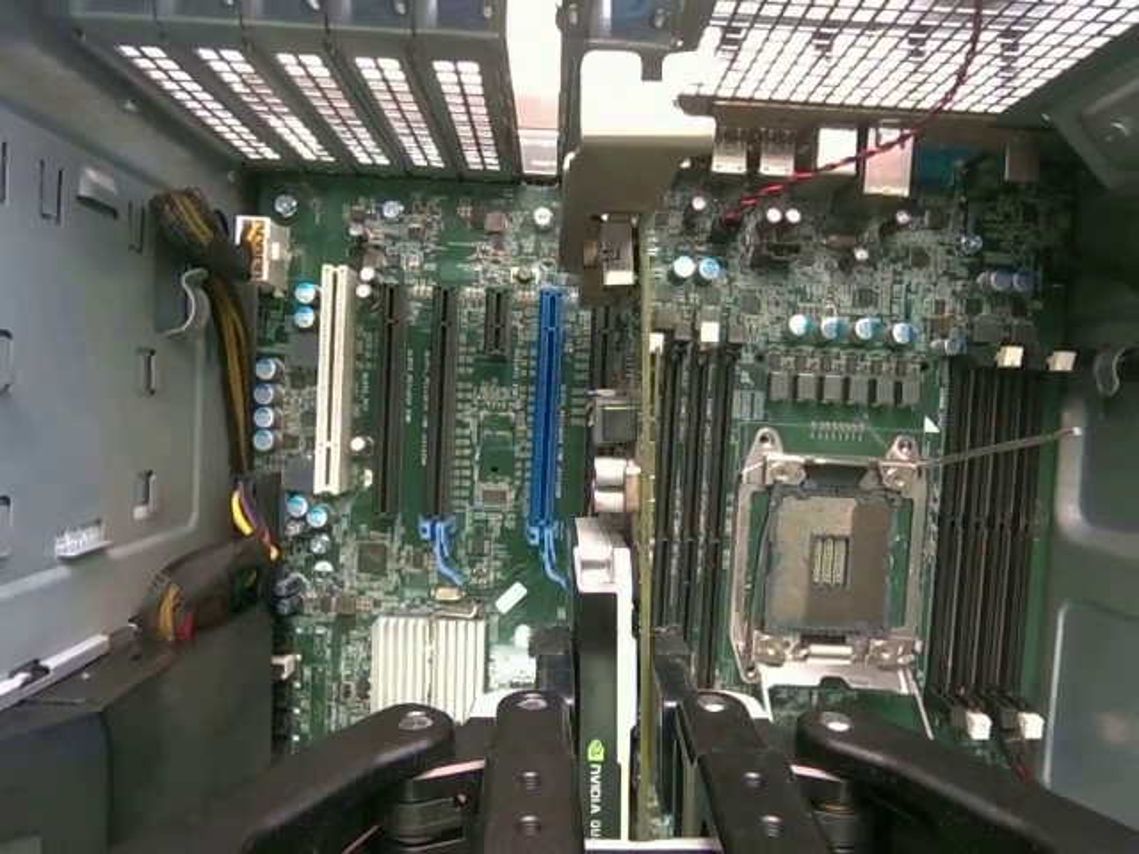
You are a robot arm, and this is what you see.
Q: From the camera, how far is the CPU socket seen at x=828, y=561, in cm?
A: Roughly 28.0 centimeters.
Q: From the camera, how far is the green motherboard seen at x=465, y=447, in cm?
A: Roughly 27.7 centimeters.
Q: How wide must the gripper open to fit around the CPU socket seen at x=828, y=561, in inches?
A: 3.0 inches wide.
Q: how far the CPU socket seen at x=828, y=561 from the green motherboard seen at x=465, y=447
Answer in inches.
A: That's roughly 6.0 inches.
